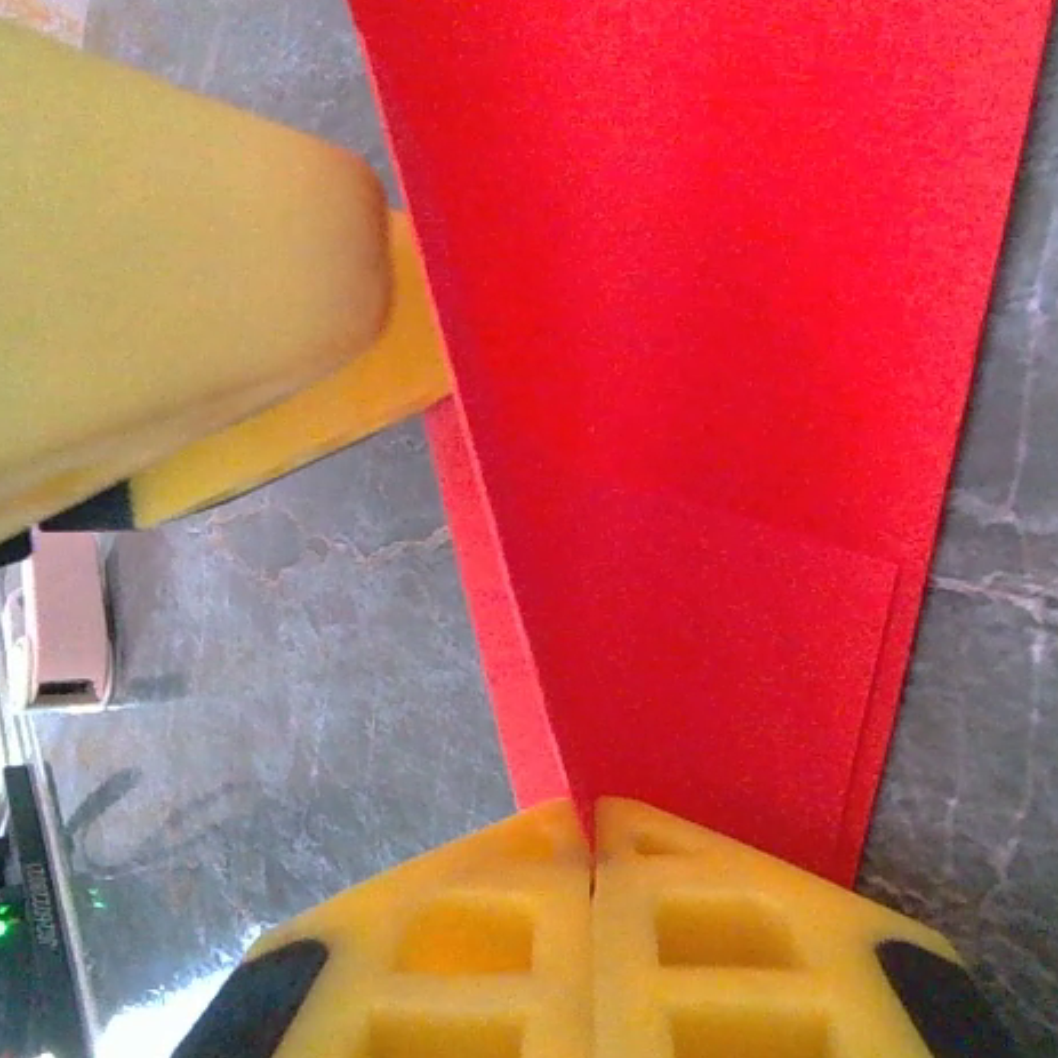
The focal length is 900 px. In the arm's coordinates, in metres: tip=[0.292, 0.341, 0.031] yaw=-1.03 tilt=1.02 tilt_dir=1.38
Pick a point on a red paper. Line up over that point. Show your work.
Red paper: at (709, 195)
Where the gripper would land: (689, 826)
Gap right in the picture ~ 0.013 m
Gap up in the picture ~ 0.069 m
Picture right, in the arm's axes = (cos(yaw), sin(yaw)) = (cos(-1.03), sin(-1.03)) = (0.515, -0.857)
Picture up, in the arm's axes = (-sin(yaw), cos(yaw)) = (0.857, 0.515)
Move = gap right * picture right + gap up * picture up = 0.013 * (0.515, -0.857) + 0.069 * (0.857, 0.515) = (0.066, 0.024) m
Goal = tip + move = (0.292, 0.341) + (0.066, 0.024) = (0.358, 0.365) m
Length of the move = sqrt(0.066**2 + 0.024**2) = 0.070 m
Lined up before moving (within 0.02 m)? 0.070 >= 0.02, so no
